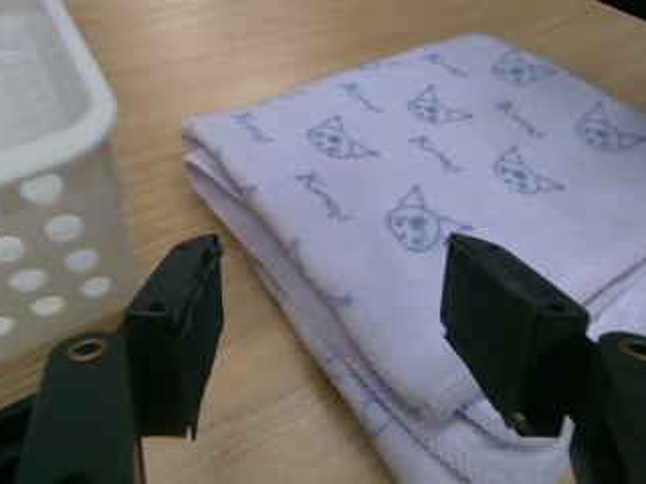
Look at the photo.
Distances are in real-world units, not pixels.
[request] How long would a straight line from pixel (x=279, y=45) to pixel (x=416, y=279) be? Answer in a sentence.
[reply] I'd say 21.2 centimeters.
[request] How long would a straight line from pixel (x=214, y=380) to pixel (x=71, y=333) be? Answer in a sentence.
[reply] I'd say 5.4 centimeters.
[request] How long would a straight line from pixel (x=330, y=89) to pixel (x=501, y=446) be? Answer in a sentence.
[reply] I'd say 16.7 centimeters.
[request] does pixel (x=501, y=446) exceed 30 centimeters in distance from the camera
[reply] nope
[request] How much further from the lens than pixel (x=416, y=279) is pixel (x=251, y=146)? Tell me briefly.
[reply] 2.5 centimeters.
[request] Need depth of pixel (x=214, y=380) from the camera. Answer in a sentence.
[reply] That's 14.4 centimeters.
